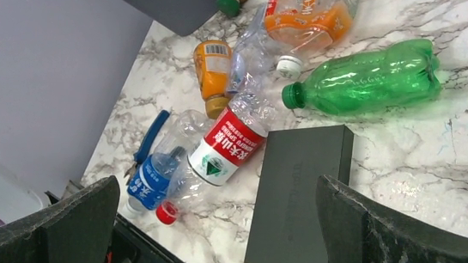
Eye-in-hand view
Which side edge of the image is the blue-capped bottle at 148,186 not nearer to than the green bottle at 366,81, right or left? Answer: Right.
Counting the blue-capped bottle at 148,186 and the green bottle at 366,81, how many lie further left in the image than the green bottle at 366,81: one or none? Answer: One.
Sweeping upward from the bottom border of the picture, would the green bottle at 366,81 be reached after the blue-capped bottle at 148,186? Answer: Yes.
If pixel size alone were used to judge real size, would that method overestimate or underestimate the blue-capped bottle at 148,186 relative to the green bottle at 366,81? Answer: Underestimate.
